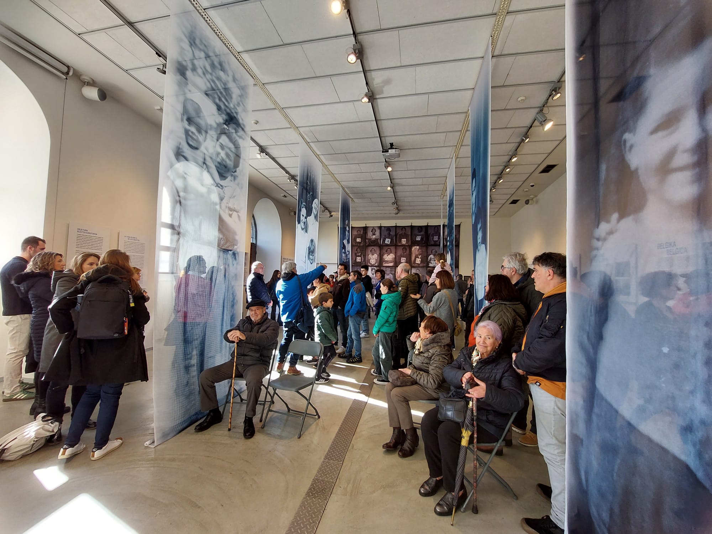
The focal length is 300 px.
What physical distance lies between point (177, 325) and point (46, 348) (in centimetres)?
102

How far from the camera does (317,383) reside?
4.13 meters

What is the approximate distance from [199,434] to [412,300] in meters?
3.13

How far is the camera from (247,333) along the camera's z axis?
298 centimetres

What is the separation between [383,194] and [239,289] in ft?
22.7

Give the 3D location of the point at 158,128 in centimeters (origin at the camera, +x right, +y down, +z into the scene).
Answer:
(-370, -259, 555)

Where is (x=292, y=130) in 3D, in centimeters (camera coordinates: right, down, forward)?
(-119, -256, 553)

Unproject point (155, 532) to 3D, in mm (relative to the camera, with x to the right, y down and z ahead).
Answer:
(-1180, 1564, 1744)

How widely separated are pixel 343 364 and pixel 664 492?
4506 mm

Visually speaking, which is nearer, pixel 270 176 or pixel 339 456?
pixel 339 456

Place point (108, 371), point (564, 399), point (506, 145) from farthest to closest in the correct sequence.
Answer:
point (506, 145) > point (108, 371) > point (564, 399)

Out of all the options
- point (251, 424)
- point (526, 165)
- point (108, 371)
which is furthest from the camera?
point (526, 165)

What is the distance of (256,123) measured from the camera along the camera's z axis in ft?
17.5

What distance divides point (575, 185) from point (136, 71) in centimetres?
534

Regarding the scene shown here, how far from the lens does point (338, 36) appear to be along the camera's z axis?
10.9 ft

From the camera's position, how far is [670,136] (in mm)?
806

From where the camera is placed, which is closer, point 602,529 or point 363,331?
point 602,529

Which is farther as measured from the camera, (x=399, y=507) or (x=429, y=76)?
(x=429, y=76)

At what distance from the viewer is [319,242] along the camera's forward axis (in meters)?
14.0

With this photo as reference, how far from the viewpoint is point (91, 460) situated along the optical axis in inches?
93.1

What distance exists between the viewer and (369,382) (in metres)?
4.25

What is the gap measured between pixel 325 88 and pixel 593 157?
13.3 feet

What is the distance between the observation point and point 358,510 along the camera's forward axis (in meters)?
1.93
